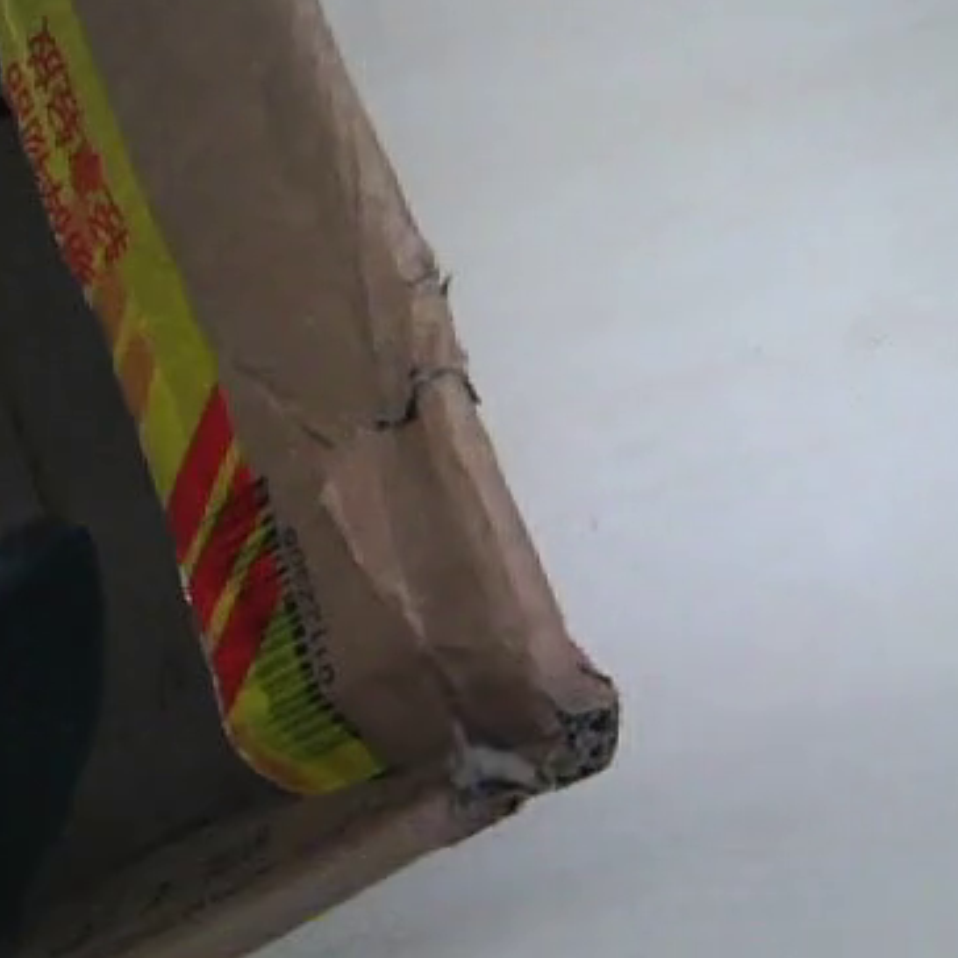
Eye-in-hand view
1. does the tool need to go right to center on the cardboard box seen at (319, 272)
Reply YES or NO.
NO
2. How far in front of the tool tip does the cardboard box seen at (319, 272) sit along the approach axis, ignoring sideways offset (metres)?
About 0.088m along the axis.
